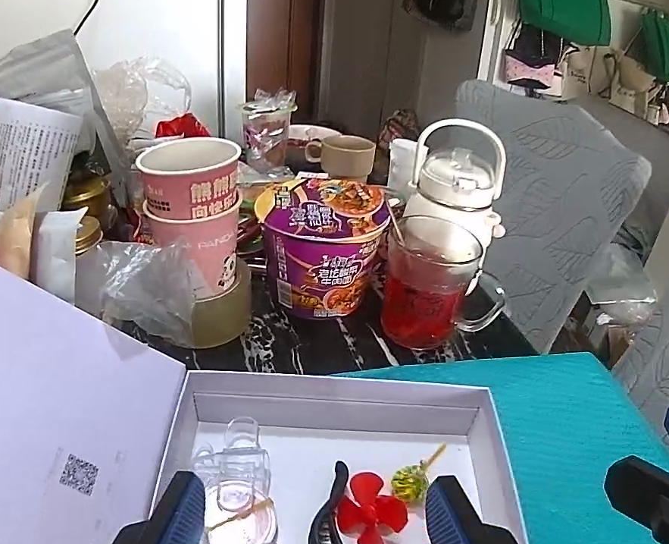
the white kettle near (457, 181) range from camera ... 44 centimetres
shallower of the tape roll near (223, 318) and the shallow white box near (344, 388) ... The shallow white box
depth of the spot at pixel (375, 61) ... 288 centimetres
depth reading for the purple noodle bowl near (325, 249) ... 42 centimetres
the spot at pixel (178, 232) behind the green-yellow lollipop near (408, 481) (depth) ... 8 centimetres
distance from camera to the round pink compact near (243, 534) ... 26 centimetres
